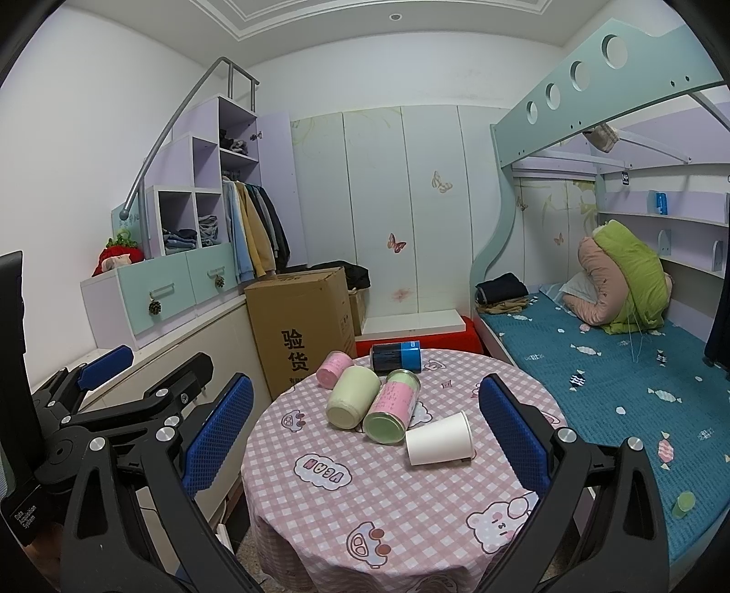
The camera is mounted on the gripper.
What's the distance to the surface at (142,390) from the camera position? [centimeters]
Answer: 63.1 centimeters.
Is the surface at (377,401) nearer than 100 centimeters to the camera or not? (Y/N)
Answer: Y.
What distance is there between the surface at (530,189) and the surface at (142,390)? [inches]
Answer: roughly 91.5 inches
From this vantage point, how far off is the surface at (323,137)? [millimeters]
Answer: About 1702 millimeters from the camera.
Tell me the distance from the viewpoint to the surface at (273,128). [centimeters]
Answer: It's about 163.4 centimeters away.
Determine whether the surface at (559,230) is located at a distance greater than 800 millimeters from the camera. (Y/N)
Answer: Y.
